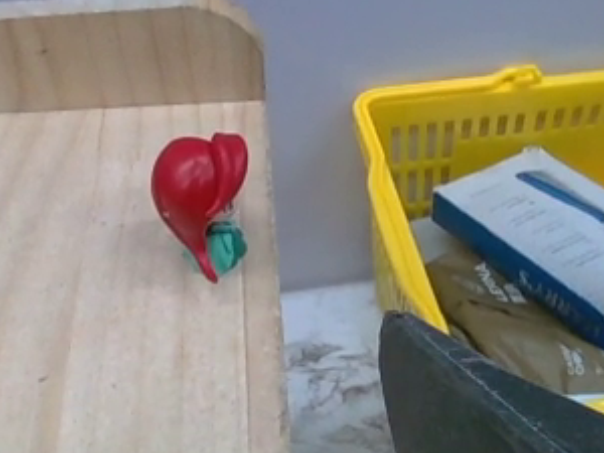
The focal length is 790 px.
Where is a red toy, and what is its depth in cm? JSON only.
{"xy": [198, 172], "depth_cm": 27.4}
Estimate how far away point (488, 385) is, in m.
0.102
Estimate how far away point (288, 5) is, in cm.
59.6
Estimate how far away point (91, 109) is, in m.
0.375
